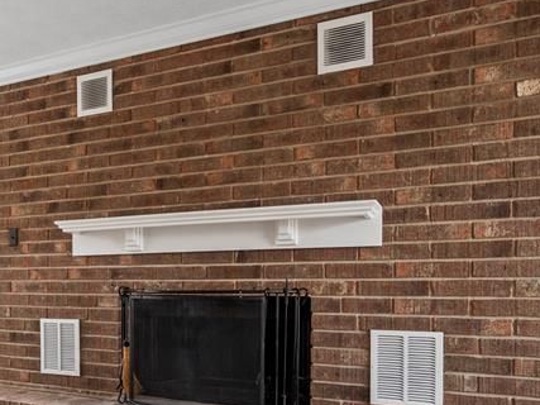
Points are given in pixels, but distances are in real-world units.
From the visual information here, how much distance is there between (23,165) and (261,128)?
1644 millimetres

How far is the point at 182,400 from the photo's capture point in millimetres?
3099

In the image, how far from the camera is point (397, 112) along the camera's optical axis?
10.3ft

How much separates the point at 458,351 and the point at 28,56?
2.97 meters

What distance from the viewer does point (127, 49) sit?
3.63m

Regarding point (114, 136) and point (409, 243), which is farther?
point (114, 136)

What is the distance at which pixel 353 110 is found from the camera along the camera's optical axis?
3.20 meters

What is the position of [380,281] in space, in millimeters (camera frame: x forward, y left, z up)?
(3044, -499, -390)

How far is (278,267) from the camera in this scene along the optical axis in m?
3.20

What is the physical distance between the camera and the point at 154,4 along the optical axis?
127 inches

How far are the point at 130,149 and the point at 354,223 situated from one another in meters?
1.38

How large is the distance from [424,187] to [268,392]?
1211 mm

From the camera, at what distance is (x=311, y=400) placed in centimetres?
304

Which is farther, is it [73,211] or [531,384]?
[73,211]

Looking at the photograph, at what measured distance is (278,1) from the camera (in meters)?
3.32

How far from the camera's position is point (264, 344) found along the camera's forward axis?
118 inches

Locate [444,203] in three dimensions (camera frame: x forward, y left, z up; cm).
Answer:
(301, -75, -2)

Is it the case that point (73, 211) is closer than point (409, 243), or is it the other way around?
point (409, 243)

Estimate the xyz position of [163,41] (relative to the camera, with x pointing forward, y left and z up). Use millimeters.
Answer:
(3547, 625, 913)

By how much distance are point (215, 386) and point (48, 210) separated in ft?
5.31

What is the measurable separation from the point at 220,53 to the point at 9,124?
1.55 m
